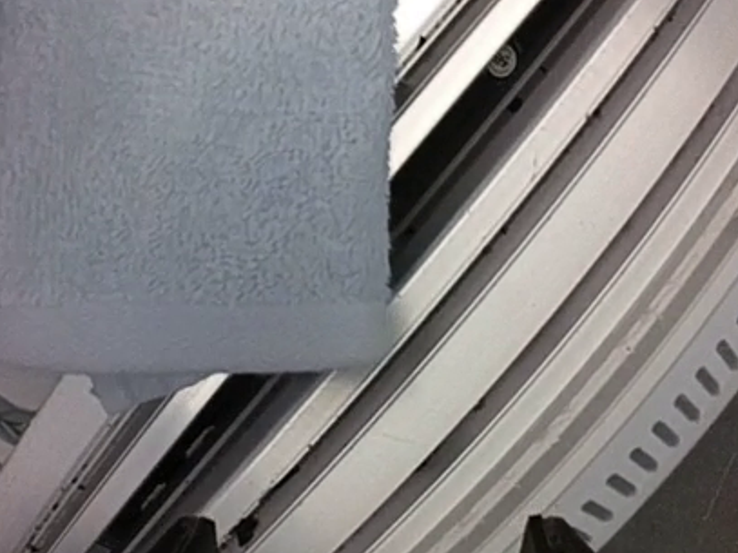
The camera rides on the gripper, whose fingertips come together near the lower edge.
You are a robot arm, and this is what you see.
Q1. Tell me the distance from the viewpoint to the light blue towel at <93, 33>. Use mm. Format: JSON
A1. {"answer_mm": 107}

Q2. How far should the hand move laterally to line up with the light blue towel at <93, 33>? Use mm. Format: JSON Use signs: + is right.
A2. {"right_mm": -53}

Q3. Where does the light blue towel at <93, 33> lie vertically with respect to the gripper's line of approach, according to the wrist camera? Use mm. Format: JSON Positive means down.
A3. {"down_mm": -76}

